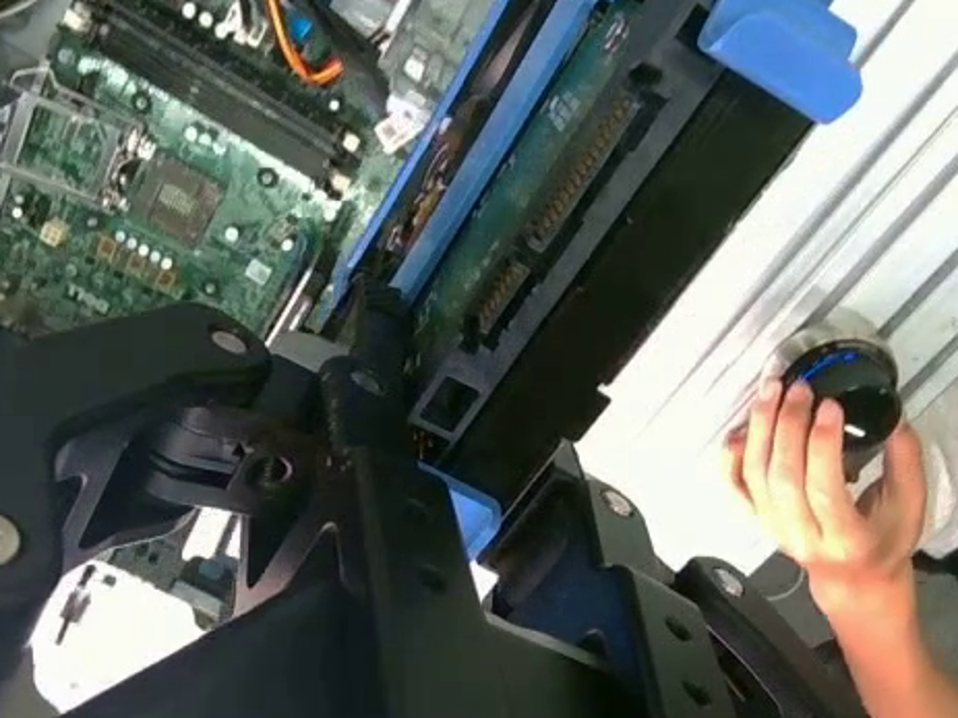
The physical width of the processor chip @ 178,199 comes out to 41 mm.
The camera's distance to the processor chip @ 178,199 comes out to 451 mm.
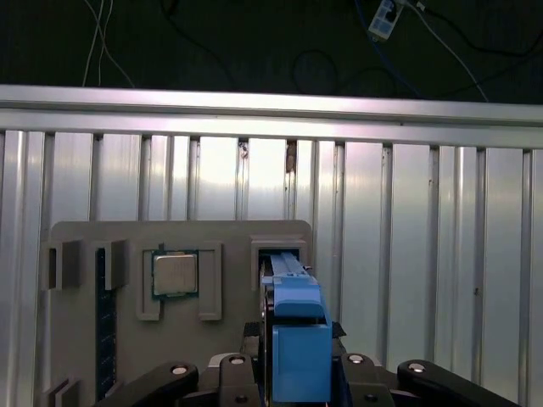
The physical width of the square silver processor chip @ 174,269 comes out to 32 mm.
The camera's distance to the square silver processor chip @ 174,269 comes out to 257 mm.
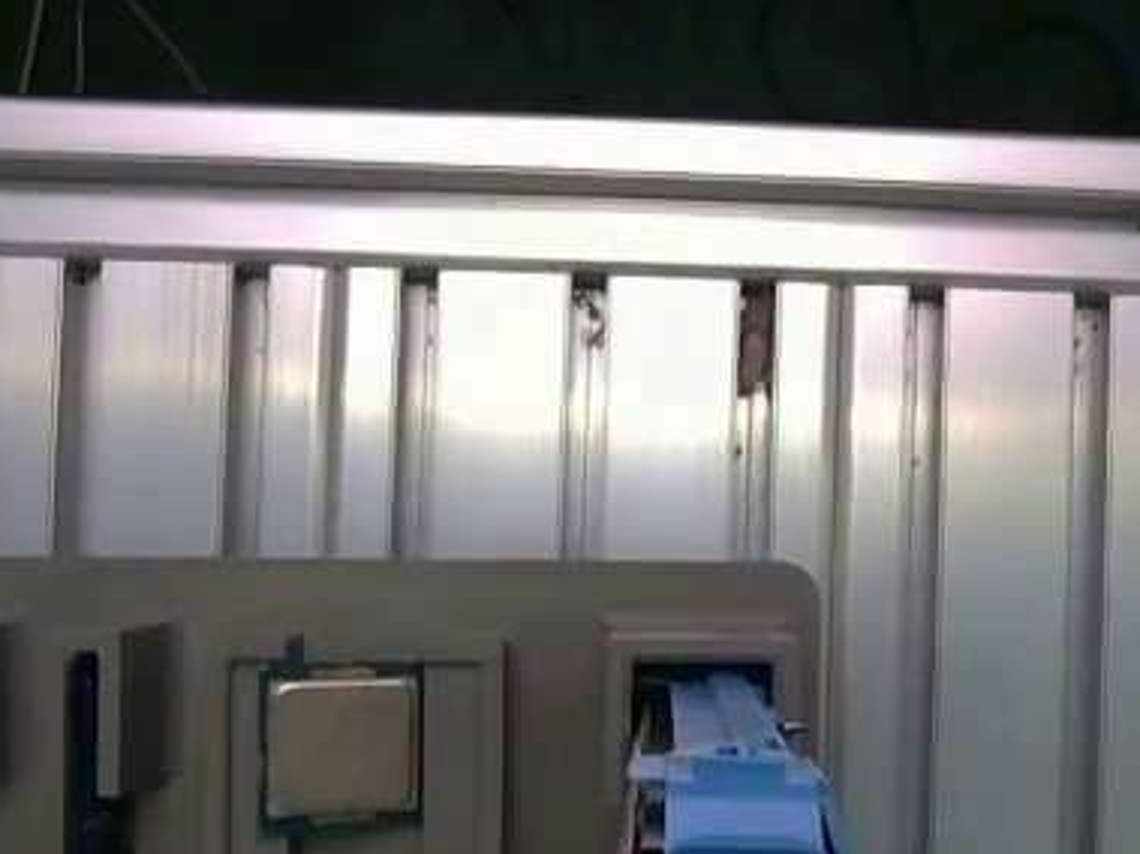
The camera's distance to the square silver processor chip @ 338,726 comes out to 261 mm.
